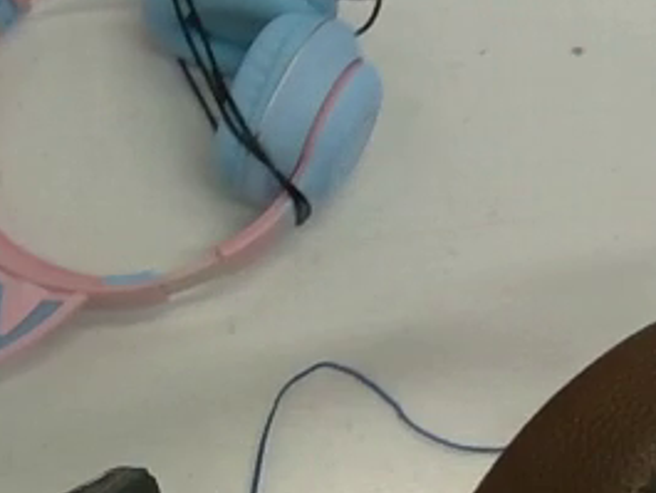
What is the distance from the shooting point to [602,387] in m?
0.216

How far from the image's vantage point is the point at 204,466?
0.434 metres

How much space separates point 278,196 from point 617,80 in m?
0.224

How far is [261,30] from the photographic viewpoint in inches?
17.84

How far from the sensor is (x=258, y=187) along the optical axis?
0.446 meters

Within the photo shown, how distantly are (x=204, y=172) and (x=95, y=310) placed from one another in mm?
88

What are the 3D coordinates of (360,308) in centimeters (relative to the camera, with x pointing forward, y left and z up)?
(47.4, -1.6, -3.0)

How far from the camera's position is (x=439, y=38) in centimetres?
54.5

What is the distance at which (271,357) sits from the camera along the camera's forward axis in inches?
18.05

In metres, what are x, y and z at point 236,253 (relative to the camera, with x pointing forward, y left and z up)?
(0.436, 0.039, -0.004)

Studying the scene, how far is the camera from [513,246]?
49.8 centimetres

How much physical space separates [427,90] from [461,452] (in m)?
0.196

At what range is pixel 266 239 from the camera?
443mm

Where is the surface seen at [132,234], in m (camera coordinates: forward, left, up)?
(0.476, 0.091, 0.004)

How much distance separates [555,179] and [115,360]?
0.799ft

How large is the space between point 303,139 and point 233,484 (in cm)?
15.4

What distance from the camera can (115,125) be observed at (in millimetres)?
499

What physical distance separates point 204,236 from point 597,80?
23.7cm
